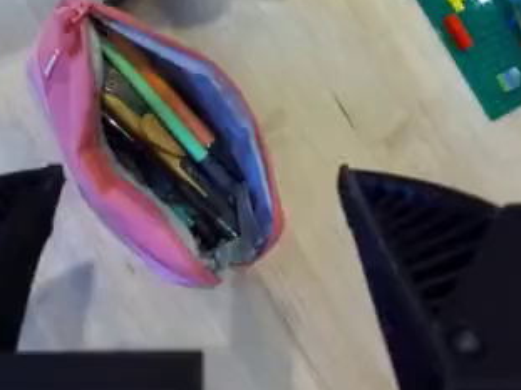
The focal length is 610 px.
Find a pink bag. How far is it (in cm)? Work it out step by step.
Location: (66, 69)
Edge pixels: (75, 180), (233, 84)
Span in the image = √((233 - 75)² + (180 - 84)²) = 185 px
Actual span ≈ 11.8 cm
Distance from the camera = focal length × actual span / span in the image = 610 × 11.8 / 185 = 38.9 cm
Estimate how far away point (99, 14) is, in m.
0.387
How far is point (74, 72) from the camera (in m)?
0.394
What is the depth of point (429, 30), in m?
0.536
